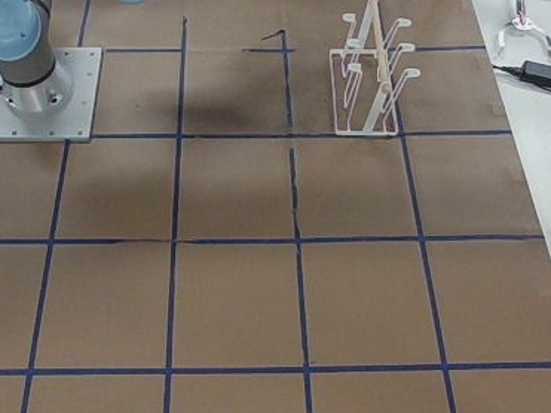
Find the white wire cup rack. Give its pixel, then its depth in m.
(373, 100), 1.073 m
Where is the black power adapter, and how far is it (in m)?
(530, 69), 1.333 m
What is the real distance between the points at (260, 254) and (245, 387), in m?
0.24
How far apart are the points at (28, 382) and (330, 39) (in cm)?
96.0
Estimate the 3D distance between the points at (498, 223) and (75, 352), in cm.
82.8
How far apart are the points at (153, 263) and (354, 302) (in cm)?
37.8
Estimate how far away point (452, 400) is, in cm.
91.3
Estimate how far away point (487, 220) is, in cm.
106.8
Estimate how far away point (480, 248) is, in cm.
104.0
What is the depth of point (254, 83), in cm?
124.2
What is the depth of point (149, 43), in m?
1.30
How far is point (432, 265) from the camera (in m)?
1.03
